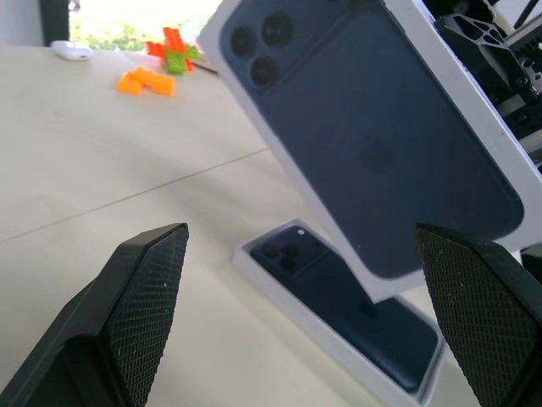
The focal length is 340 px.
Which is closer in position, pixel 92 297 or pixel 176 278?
pixel 92 297

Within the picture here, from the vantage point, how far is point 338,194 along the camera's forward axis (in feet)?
0.550

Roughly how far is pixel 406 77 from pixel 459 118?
0.026 m

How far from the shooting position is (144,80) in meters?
0.526

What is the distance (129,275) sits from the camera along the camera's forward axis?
0.217 feet

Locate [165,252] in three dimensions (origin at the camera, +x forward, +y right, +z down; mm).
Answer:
(84, -27, 12)

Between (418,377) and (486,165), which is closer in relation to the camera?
(486,165)

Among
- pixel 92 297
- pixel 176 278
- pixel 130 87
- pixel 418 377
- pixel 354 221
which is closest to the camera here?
pixel 92 297

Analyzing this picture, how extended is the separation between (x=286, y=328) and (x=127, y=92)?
1.428 feet

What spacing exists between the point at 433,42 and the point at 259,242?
8.25 inches

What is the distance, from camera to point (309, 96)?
0.534 ft

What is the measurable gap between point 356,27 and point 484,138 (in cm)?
6.9

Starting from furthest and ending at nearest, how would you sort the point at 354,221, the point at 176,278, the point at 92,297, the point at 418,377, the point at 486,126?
the point at 418,377
the point at 354,221
the point at 486,126
the point at 176,278
the point at 92,297

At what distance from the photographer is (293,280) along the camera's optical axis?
270mm

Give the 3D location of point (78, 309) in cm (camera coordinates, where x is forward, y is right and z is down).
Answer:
(6.0, -3.5, 1.9)

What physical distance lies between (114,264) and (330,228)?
0.410 feet

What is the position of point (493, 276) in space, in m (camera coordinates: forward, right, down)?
(0.067, 0.045, 0.015)

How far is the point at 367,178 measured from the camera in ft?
0.514

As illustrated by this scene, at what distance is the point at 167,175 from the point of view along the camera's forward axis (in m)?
0.364

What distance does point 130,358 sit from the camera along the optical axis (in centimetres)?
6.4

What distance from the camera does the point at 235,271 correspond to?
28.6cm

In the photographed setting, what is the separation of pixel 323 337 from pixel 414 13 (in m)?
0.211

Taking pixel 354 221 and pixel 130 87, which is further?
pixel 130 87
